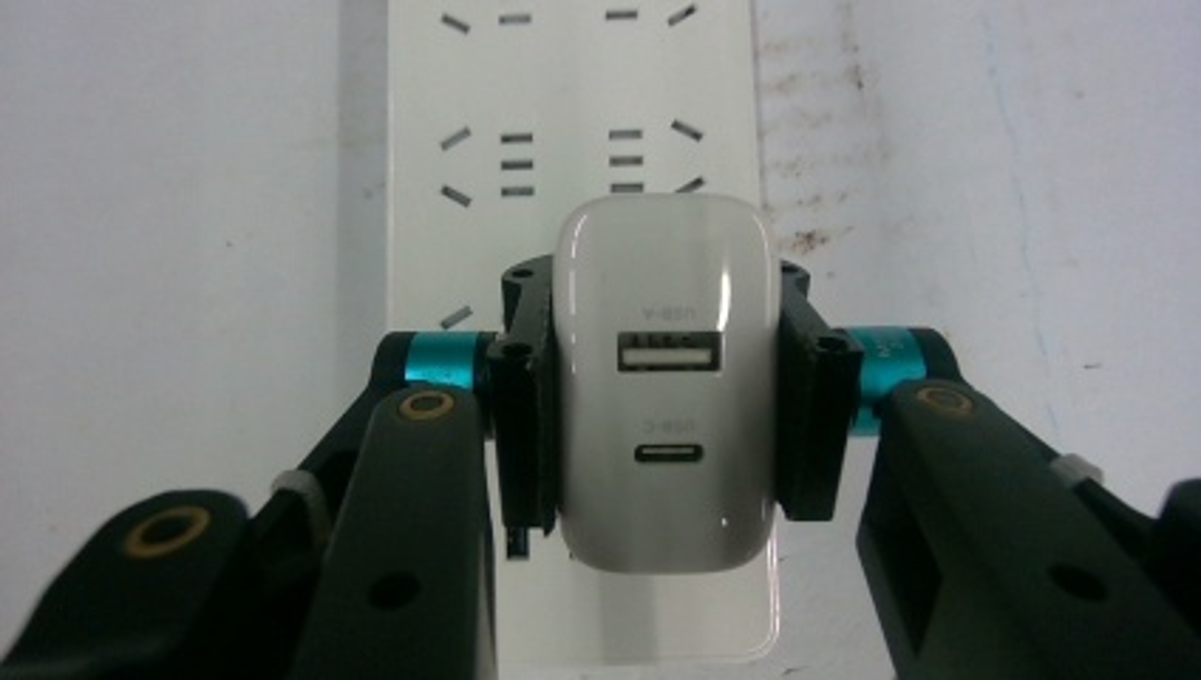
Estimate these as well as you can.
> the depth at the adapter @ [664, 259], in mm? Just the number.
92
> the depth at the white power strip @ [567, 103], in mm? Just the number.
143
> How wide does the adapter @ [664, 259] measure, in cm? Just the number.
3.2
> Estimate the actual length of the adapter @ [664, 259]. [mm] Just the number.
57
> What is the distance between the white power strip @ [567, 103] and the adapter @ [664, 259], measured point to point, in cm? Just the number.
6.9
